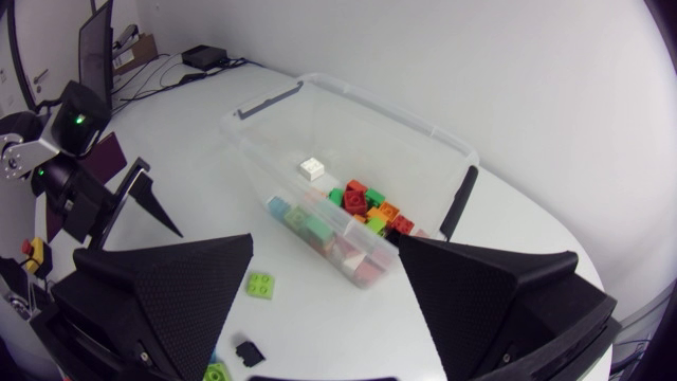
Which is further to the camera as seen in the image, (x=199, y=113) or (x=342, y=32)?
(x=199, y=113)

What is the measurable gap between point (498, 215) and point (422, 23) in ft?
1.429

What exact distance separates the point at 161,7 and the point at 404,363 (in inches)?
81.52

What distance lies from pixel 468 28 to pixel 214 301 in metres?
0.546

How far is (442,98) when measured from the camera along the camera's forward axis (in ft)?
1.612

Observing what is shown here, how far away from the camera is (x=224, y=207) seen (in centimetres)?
39.1

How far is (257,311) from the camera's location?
11.10 inches

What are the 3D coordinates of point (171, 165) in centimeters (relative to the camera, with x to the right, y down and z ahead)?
(-34.7, -2.8, 45.1)

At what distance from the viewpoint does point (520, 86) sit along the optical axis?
0.345 m

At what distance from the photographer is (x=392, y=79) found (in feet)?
1.791

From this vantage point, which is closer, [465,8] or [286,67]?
[465,8]

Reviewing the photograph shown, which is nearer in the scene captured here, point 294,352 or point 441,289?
point 441,289

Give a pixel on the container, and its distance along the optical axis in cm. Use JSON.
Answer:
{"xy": [349, 101], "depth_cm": 34.1}

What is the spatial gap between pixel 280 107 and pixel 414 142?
0.198m

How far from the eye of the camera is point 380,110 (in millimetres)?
316

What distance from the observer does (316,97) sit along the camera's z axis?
37.7 cm

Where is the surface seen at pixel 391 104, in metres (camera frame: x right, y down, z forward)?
(0.085, -0.100, 0.307)

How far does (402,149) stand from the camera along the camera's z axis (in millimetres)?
322
